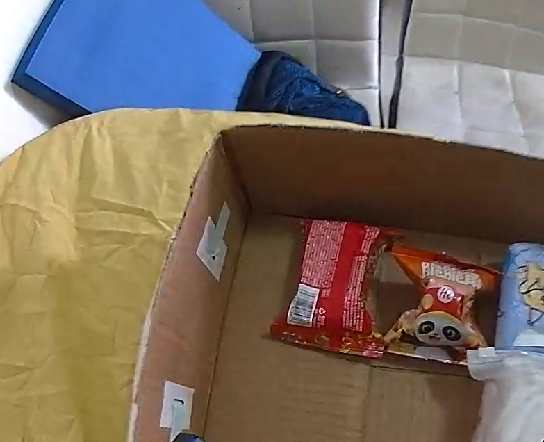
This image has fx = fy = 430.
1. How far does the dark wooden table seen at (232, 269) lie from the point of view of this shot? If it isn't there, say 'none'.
none
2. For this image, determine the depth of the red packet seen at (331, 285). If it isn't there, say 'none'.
around 291 millimetres
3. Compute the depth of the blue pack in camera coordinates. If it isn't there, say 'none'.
around 259 millimetres
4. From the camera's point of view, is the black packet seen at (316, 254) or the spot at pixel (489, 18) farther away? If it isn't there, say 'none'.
none
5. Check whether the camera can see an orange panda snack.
yes
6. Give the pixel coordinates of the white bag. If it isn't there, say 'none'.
(534, 427)
